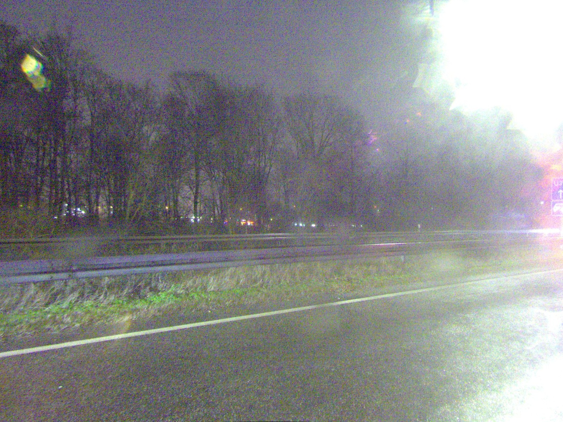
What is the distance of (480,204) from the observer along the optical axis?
36004 mm

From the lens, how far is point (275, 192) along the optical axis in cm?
3819

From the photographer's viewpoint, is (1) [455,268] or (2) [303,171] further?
(2) [303,171]

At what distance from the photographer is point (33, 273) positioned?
4.78 metres

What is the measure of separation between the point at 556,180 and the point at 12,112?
104 ft

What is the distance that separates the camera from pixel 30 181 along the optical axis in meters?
23.5

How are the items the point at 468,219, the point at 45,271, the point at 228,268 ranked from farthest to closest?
the point at 468,219 > the point at 228,268 > the point at 45,271

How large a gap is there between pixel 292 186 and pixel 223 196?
5578 mm

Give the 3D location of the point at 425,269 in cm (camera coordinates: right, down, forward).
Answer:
(373, 146, 911)

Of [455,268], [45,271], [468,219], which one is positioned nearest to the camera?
[45,271]

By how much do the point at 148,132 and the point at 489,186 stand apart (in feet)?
108

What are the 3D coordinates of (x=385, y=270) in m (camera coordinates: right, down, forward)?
(2.52, 1.40, 8.49)

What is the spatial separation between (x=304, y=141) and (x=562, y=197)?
13276 millimetres

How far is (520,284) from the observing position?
24.5 ft

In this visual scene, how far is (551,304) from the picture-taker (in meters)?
14.6

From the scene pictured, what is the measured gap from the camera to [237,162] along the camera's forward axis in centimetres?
2543

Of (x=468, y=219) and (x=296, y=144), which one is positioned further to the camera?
(x=468, y=219)

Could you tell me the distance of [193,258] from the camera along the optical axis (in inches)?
240

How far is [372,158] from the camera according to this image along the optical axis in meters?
42.2

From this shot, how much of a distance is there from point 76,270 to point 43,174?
76.9ft

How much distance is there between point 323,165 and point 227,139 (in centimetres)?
675

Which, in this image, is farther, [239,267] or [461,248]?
[461,248]

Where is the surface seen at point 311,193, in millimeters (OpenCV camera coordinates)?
(2087, -1164, 24419)
